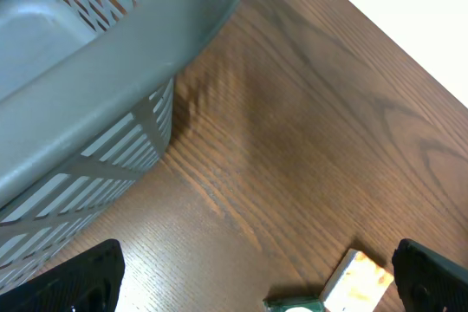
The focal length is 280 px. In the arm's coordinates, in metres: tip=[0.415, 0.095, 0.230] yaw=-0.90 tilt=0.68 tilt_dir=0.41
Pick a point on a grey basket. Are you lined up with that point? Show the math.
Grey basket: pixel (74, 117)
Where the gripper would land if lowered straight down: (211, 224)
Gap right in the picture ≈ -0.055 m
Gap up in the picture ≈ 0.041 m
Picture right, in the arm's axes = (cos(yaw), sin(yaw)) = (cos(-0.90), sin(-0.90)) = (0.622, -0.783)
Picture up, in the arm's axes = (-sin(yaw), cos(yaw)) = (0.783, 0.622)
Move = gap right × picture right + gap up × picture up = -0.055 × (0.622, -0.783) + 0.041 × (0.783, 0.622) = (-0.002, 0.069) m
Goal = tip + move = (0.415, 0.095) + (-0.002, 0.069) = (0.413, 0.164) m
Distance to move = √((-0.002)² + 0.069²) = 0.069 m
Lined up (within 0.02 m)? 0.069 ≥ 0.02, so no
